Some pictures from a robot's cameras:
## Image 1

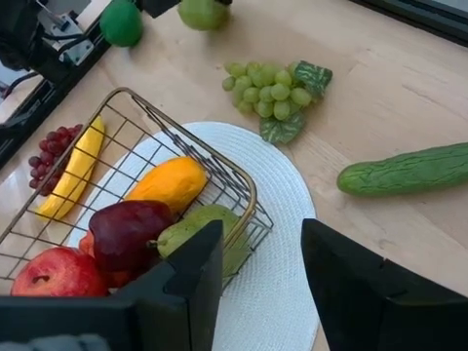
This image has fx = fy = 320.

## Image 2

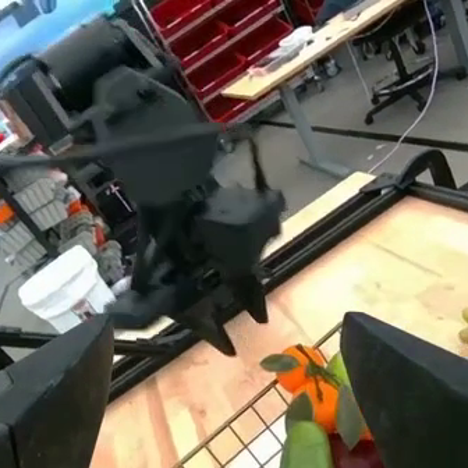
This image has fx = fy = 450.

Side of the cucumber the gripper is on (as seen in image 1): left
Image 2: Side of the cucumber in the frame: right.
